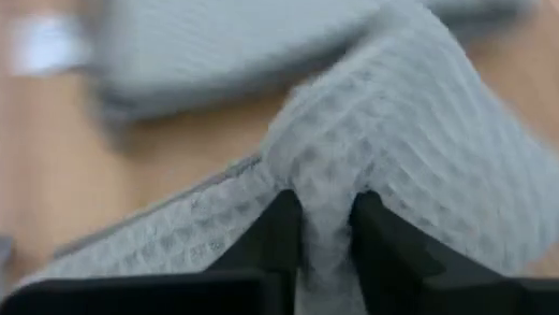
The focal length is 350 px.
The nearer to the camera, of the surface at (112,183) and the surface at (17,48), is the surface at (112,183).
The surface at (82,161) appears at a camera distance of 154 mm.
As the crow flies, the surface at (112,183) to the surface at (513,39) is 181 mm.
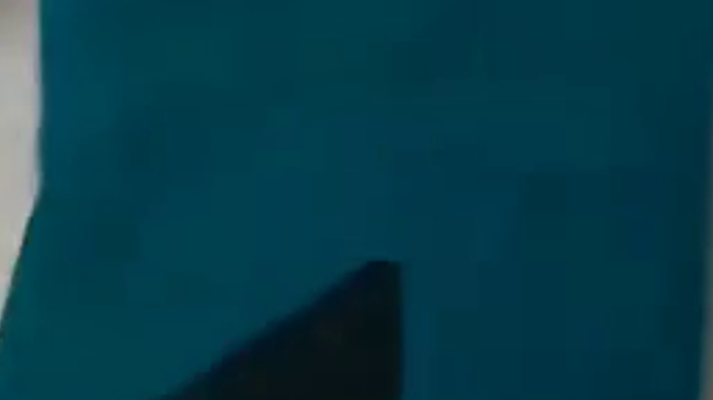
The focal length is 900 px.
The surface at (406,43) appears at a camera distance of 156 mm.
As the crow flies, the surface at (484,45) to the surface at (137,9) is 76 mm.
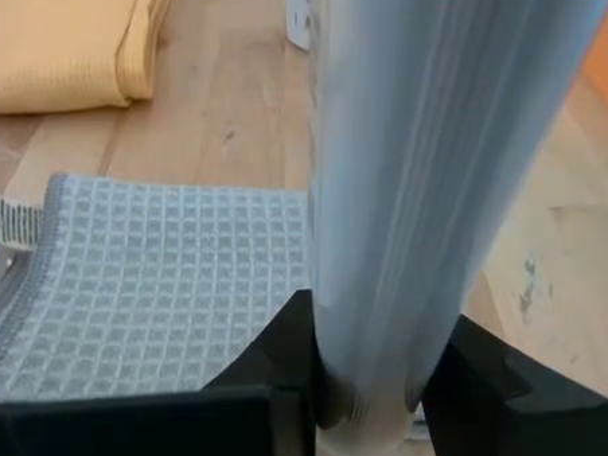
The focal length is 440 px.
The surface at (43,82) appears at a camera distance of 250 mm.
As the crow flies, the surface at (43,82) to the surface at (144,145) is 64 mm.
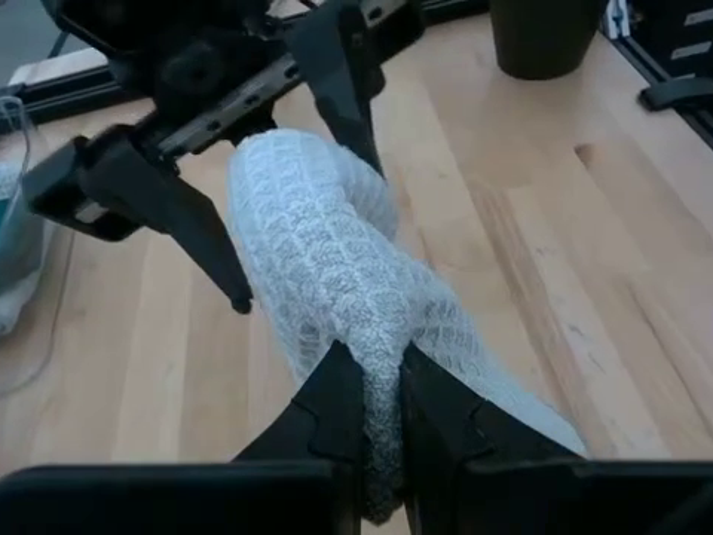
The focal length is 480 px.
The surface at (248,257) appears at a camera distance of 117 mm.
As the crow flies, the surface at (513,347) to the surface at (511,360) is 10 mm.
